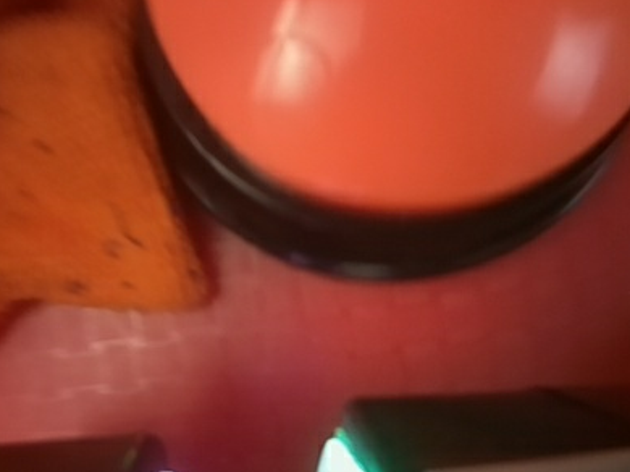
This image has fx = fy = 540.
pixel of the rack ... not in the image
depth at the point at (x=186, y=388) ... 9.8 cm
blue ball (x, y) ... blue ball not visible
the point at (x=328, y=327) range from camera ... 10.0 cm
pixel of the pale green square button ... not in this picture
